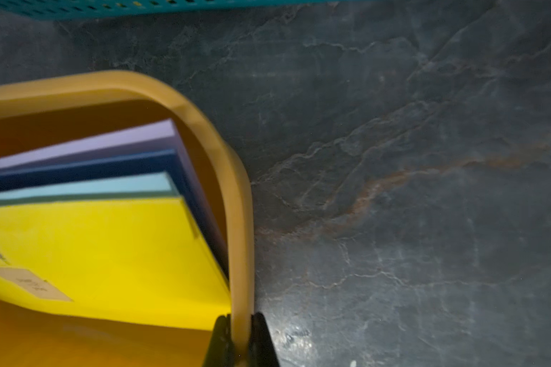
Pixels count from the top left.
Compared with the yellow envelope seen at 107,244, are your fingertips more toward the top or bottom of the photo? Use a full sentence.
The fingertips are nearer the bottom of the photo than the yellow envelope seen at 107,244.

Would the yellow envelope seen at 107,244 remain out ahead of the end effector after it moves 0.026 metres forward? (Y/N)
N

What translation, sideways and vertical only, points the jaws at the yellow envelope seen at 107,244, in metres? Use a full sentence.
The lateral and vertical move bringing the gripper in line with the yellow envelope seen at 107,244 is 0.053 metres to the left and 0.028 metres up.

